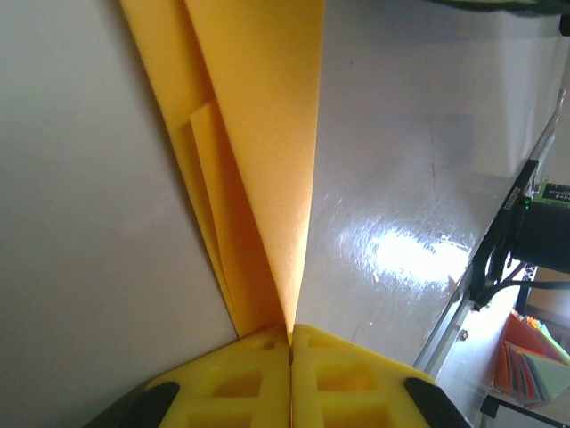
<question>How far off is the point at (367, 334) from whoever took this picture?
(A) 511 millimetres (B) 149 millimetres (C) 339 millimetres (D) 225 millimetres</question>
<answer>(B)</answer>
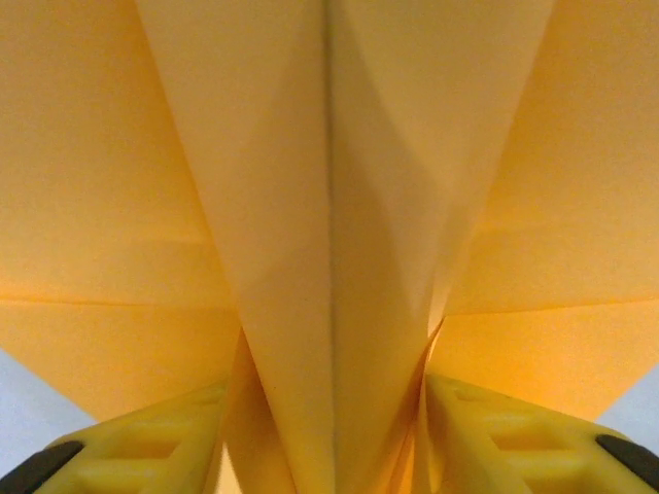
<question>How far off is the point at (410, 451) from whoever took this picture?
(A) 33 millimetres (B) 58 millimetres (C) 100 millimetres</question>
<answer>(C)</answer>
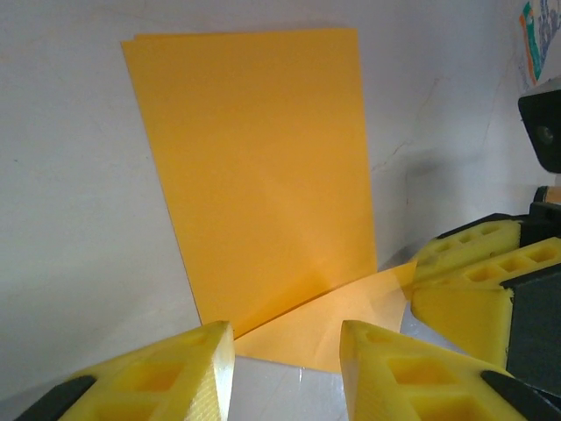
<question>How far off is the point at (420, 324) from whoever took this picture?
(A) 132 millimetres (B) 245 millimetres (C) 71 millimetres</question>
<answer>(B)</answer>
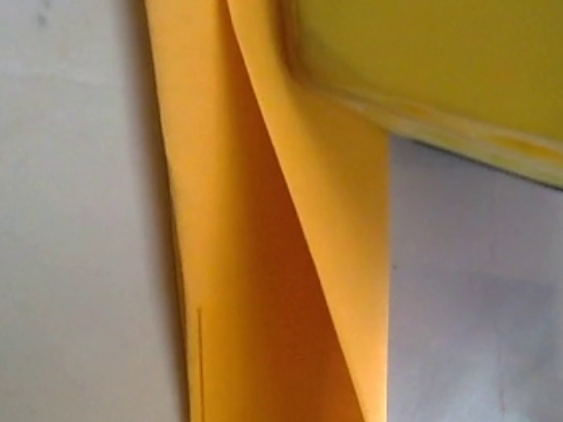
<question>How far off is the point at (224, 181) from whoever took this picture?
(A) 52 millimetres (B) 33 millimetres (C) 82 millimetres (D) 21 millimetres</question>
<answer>(C)</answer>
